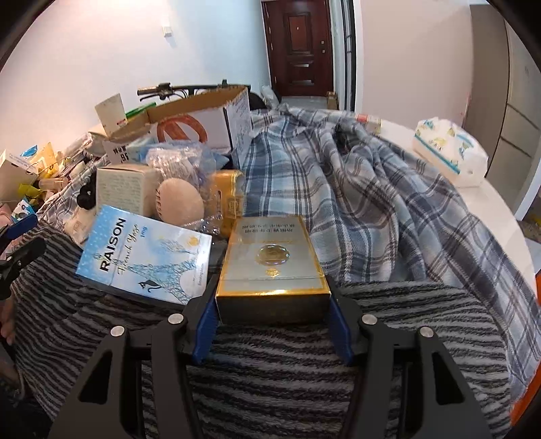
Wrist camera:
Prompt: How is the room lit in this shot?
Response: Bright and fairly even

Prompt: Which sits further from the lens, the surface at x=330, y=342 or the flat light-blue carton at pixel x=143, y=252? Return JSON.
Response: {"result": "flat light-blue carton at pixel x=143, y=252"}

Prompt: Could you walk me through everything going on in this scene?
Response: A gripper with dark jaws and blue parts is at a small yellowish box with an orange front, on a surface covered in dark striped and checked cloth. Beside it are a light-blue and white carton, a plastic-wrapped bundle, a tan block and a larger open cardboard box. A white counter or table edge, pale walls and a dark reddish-brown door are visible in the background.

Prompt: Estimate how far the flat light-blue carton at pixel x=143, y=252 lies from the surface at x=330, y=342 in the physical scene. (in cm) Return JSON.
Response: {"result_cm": 12.1}

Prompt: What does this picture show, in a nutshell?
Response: A gripper reaches towards a small box among assorted packages on a cloth-covered table in a room with a dark door.

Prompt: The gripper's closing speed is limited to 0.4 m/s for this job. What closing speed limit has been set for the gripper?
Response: The closing speed limit is 0.4 m/s.

